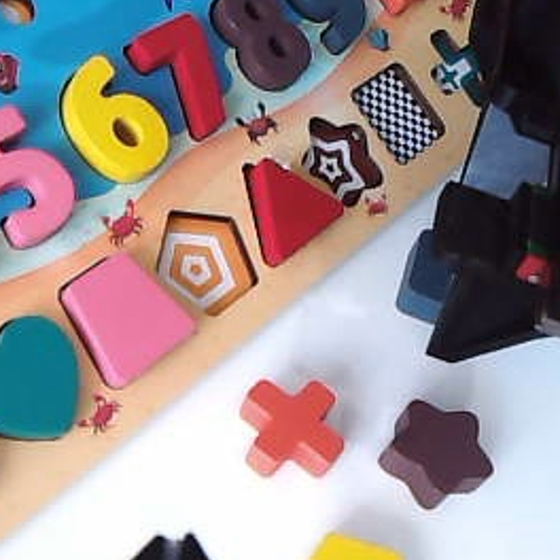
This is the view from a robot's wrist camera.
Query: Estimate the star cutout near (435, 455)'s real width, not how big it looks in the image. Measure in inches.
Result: 1.2 in
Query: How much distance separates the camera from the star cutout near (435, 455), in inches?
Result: 11.5 in
